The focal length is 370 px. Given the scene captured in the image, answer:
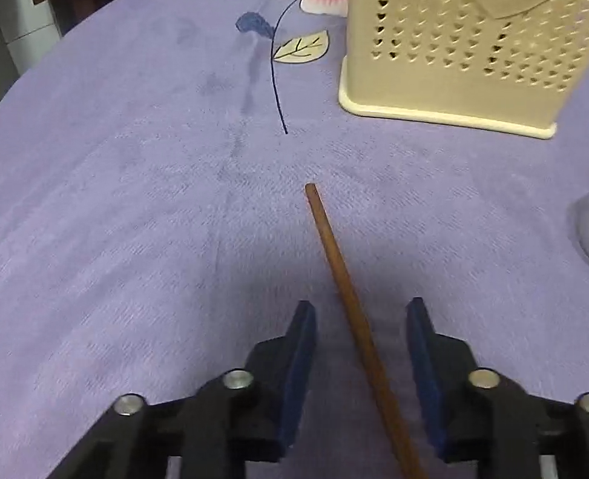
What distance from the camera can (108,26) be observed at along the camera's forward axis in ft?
0.900

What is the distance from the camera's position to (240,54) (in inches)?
8.75

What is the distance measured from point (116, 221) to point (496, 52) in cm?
19.6

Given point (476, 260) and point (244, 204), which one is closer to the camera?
point (476, 260)

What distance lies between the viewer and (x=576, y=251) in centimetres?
13.9

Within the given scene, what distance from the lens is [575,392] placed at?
0.108 meters

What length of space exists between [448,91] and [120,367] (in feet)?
0.645

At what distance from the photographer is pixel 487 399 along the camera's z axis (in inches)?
2.63

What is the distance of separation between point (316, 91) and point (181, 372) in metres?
0.160

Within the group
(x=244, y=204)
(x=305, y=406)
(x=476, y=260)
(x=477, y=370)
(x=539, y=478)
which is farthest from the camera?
(x=244, y=204)

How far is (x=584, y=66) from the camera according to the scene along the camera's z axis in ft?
0.425

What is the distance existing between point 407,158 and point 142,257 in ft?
0.430

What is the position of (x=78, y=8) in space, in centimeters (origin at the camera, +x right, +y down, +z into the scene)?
(-48.0, -45.6, 57.0)

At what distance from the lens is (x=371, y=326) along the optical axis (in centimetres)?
13.2

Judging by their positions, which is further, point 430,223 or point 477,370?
point 430,223

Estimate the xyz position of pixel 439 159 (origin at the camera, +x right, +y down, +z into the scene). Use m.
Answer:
(0.071, -0.039, 0.170)

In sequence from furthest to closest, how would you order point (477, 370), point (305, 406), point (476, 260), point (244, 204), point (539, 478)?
1. point (244, 204)
2. point (476, 260)
3. point (305, 406)
4. point (477, 370)
5. point (539, 478)

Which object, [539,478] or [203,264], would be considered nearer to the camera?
[539,478]

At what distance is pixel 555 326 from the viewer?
123mm

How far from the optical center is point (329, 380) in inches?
4.85

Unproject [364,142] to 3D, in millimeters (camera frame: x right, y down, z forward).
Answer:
(34, -48, 178)

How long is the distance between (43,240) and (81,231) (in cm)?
2.6

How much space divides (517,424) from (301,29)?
0.263m
